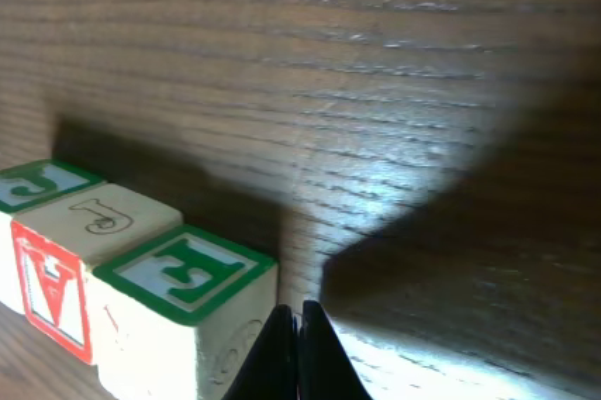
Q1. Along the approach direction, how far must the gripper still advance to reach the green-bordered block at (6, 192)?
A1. 3.5 centimeters.

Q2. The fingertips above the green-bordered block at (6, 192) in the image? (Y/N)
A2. N.

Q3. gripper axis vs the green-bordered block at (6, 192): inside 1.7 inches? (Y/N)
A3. N.

